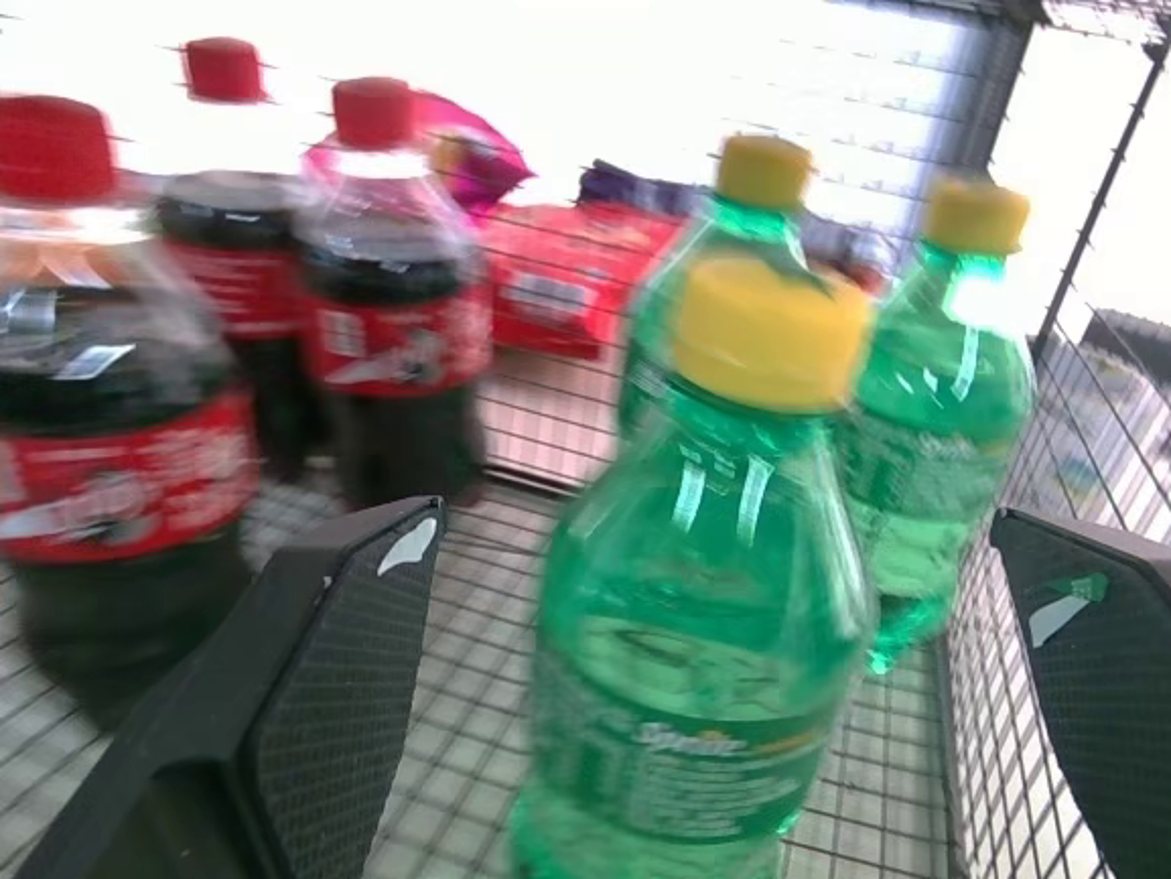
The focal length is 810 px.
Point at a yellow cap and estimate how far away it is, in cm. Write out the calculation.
Location: (764, 340)
Edge pixels: (676, 318), (860, 353)
Size in pixels = √((860 − 676)² + (353 − 318)²) = 187 px
True size ≈ 2.8 cm
Distance from the camera = focal length × true size / size in pixels = 810 × 2.8 / 187 = 12.1 cm
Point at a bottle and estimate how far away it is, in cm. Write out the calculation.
Location: (705, 620)
Edge pixels: (541, 600), (867, 642)
Size in pixels = √((867 − 541)² + (642 − 600)²) = 329 px
True size ≈ 5.6 cm
Distance from the camera = focal length × true size / size in pixels = 810 × 5.6 / 329 = 13.8 cm
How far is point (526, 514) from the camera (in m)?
0.357
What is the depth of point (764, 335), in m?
0.112
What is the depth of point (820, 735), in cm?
14.0
